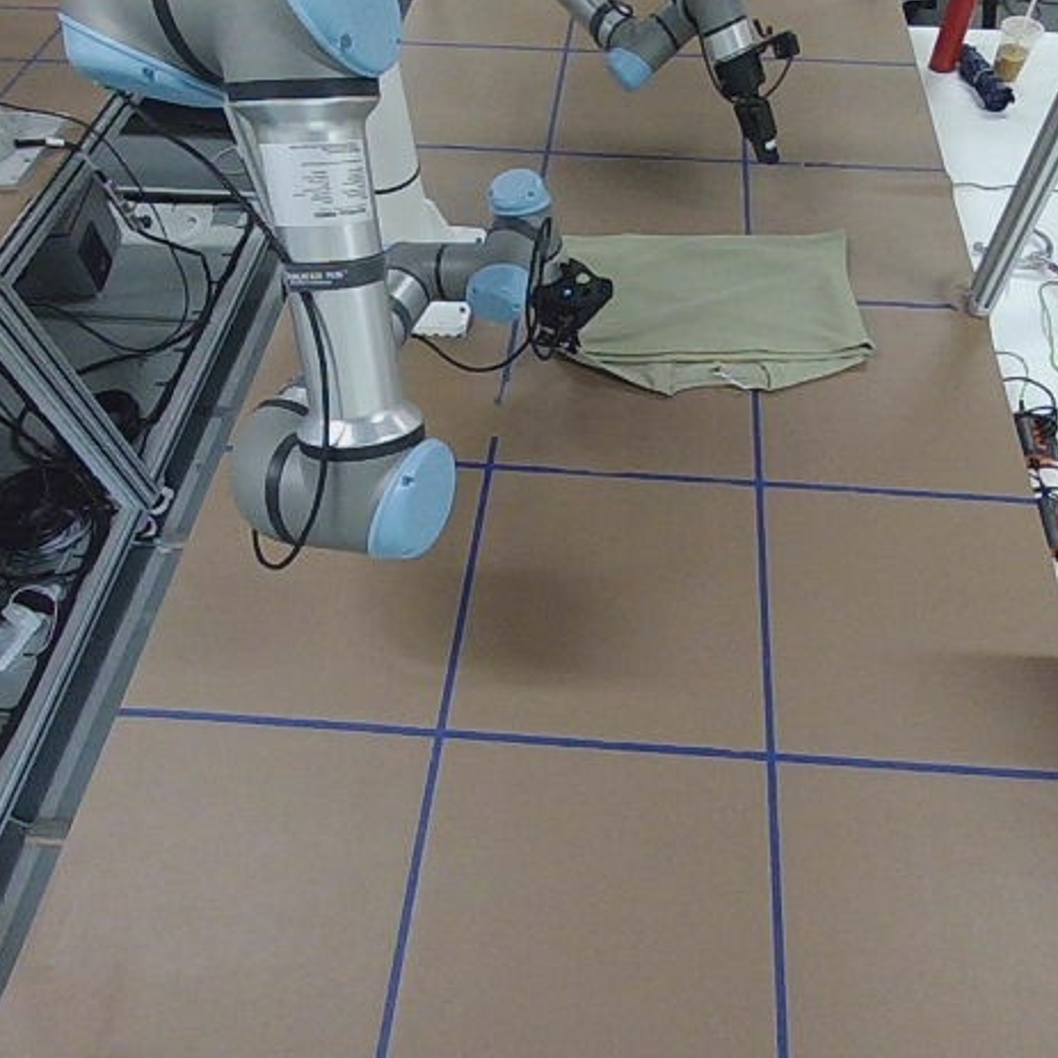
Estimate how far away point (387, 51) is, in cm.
64.8
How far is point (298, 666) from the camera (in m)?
1.069
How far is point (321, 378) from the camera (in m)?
0.731
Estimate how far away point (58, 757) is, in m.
1.848
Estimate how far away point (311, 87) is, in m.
0.621
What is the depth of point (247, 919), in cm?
90.4
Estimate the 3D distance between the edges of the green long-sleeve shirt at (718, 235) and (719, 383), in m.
0.335
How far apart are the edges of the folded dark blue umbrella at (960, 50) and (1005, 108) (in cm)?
21.2
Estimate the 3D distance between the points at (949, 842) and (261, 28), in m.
1.022
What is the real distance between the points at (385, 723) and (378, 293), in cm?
54.8
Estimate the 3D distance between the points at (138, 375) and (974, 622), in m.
2.198
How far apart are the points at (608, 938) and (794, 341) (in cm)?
93.4
